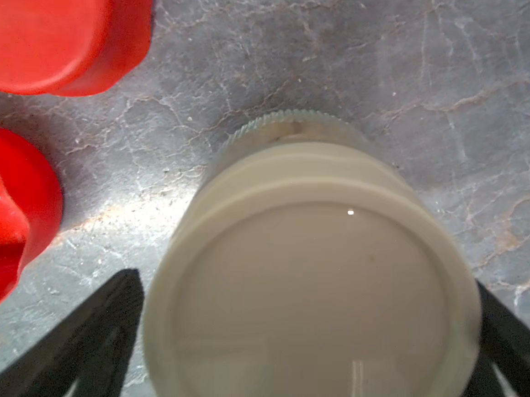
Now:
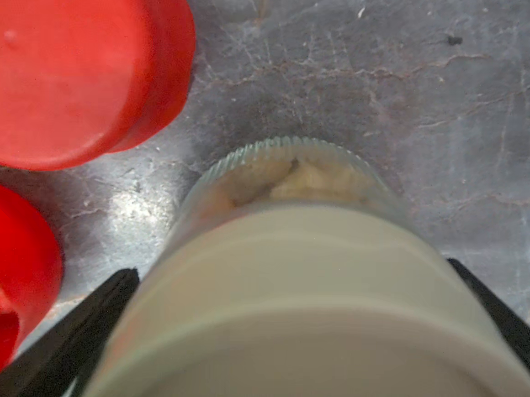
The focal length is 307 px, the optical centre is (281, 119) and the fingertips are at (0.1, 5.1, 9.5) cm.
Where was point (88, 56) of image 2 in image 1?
out of view
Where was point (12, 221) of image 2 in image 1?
[17, 152]
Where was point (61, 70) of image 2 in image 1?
[40, 7]
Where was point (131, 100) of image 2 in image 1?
[97, 27]
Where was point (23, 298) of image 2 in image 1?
[35, 224]
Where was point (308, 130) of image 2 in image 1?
[255, 60]
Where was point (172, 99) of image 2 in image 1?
[137, 38]
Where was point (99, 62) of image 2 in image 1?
out of view
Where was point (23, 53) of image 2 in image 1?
out of view
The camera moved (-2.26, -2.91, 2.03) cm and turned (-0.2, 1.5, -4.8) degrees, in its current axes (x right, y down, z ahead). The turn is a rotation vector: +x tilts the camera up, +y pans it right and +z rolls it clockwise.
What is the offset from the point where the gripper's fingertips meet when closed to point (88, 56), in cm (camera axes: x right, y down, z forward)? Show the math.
Match in image 1: out of view, so can't triangulate
Depth ~ 7.7 cm
Right of the camera = (x - centre x) * depth / focal length = (88 - 281) * 7.7 / 307 = -4.8 cm
Down from the camera = (y - centre y) * depth / focal length = (56 - 119) * 7.7 / 307 = -1.6 cm
From the fingertips = (right, down, depth) - fingertips = (-4.8, -1.6, 7.7) - (0.1, 5.1, 9.5) = (-4.9, -6.7, -1.8) cm
Is that point where the fingertips would close? no
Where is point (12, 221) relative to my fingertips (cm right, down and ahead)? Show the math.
Match in image 1: (17, 152)
Lens distortion: small
With the camera's turn undone = (17, 152) rotated by (0.2, -1.5, 4.8) degrees = (1, 129)
Disparity in y = 129 - 221 = -92 px
Pixels from centre = 129 - 119 = 10 px
Depth = (focal length * move down - pixels from centre * move ahead) / disparity = (307 * (-2.91) - 10 * 2.03) / (-92) = (-893.37 - 20.3) / (-92) = -913.67 / (-92) = 9.9 cm
Right of the camera ~ -8.7 cm
Down from the camera ~ 3.1 cm
From the fingertips = (right, down, depth) - fingertips = (-8.7, 3.1, 9.9) - (0.1, 5.1, 9.5) = (-8.8, -2.0, 0.4) cm
Is that point where the fingertips would close? no
